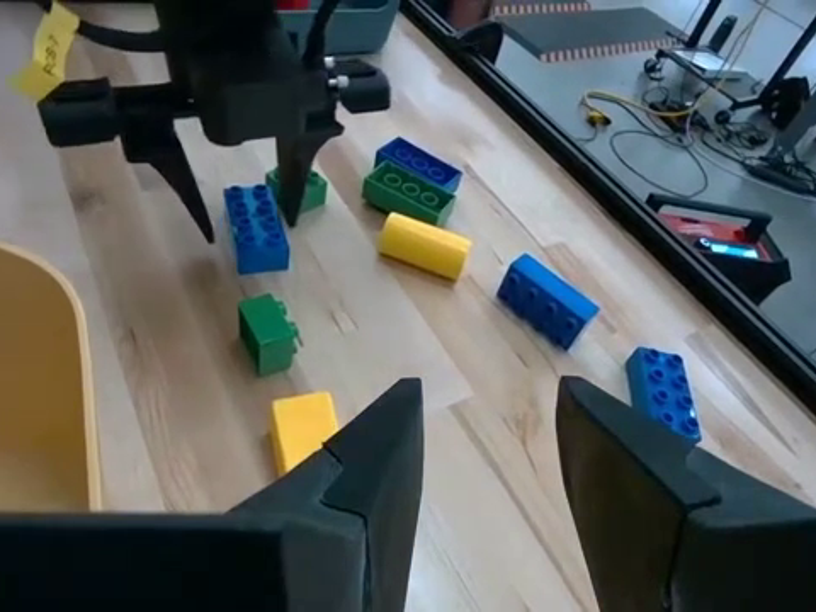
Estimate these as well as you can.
**Question:** From the camera's view, which way should the yellow block @ (417, 243) not be slid if it is meant to get closer to the blue block @ (541, 298) sideways: left or right?
**Answer:** left

**Question:** Which side, left or right, should the arm veer to deliberately nudge the blue block @ (541, 298)?
**Answer:** right

**Question:** If you crop this photo a little at a time from the top edge, which of the blue block @ (541, 298) or the green brick @ (398, 192) gets cut off first?
**Answer:** the green brick

